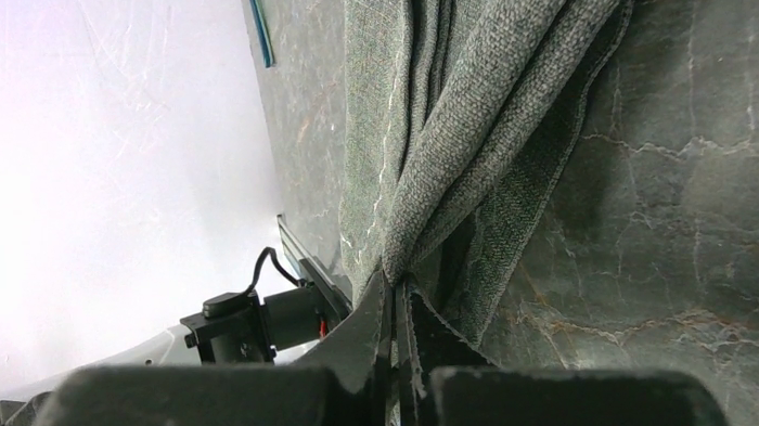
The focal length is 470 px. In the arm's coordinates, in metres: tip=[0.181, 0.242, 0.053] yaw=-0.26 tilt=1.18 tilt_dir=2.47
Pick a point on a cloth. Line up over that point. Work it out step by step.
Cloth: pixel (481, 43)
Going straight down, the gripper lands at: (503, 253)
Gap right in the picture: about 0.013 m (as if seen from straight overhead; perspective puts the point's pixel left of the landing spot)
Gap up in the picture: about 0.072 m
Picture right, in the arm's axes = (cos(yaw), sin(yaw)) = (cos(-0.26), sin(-0.26)) = (0.966, -0.257)
Picture up, in the arm's axes = (-sin(yaw), cos(yaw)) = (0.257, 0.966)
Move = gap right * picture right + gap up * picture up = 0.013 * (0.966, -0.257) + 0.072 * (0.257, 0.966) = (0.031, 0.066) m
Goal = tip + move = (0.181, 0.242) + (0.031, 0.066) = (0.212, 0.308) m
Distance to move = sqrt(0.031^2 + 0.066^2) = 0.073 m
Lined up before moving (within 0.02 m)? 0.073 >= 0.02, so no
